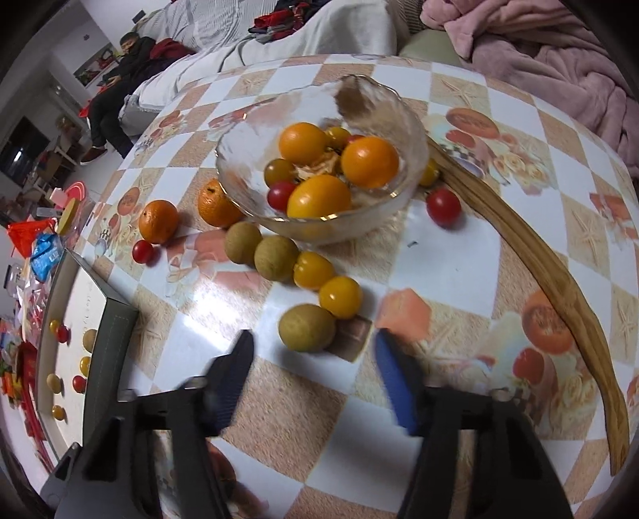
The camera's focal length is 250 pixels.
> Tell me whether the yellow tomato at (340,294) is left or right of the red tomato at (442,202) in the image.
Left
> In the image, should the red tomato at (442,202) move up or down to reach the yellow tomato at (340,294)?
Down
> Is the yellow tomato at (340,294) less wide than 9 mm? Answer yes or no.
No
